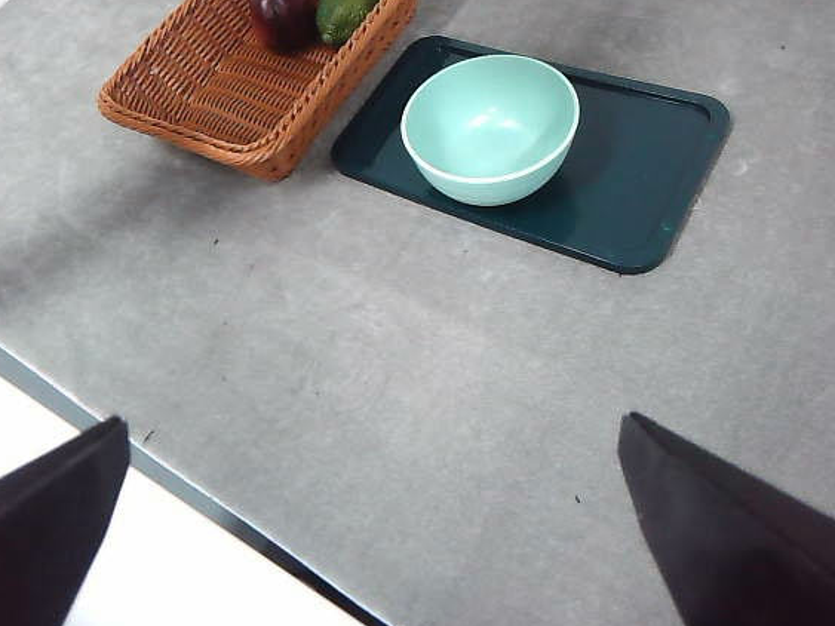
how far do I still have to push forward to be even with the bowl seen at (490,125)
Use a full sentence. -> The bowl seen at (490,125) lies ahead of the gripper tips, along the gripper axis, by 41.0 cm.
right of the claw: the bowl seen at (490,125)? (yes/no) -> Yes.
